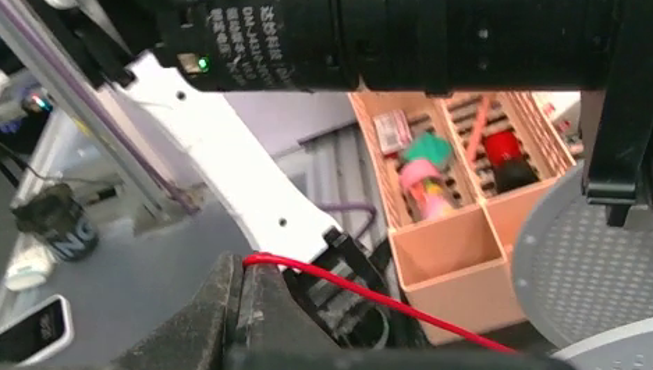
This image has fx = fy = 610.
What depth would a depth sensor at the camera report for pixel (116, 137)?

~0.735 metres

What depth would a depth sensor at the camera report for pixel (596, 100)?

~0.144 metres

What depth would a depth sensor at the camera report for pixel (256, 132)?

~0.795 metres

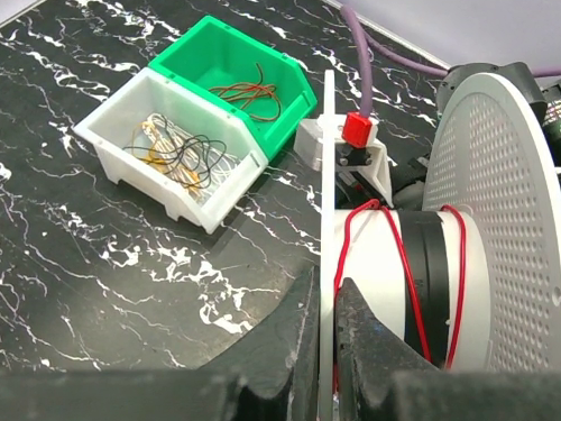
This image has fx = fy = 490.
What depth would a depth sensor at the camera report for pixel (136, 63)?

~0.715 metres

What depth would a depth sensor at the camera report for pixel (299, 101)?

~0.642 metres

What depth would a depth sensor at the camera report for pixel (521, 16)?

~0.669 metres

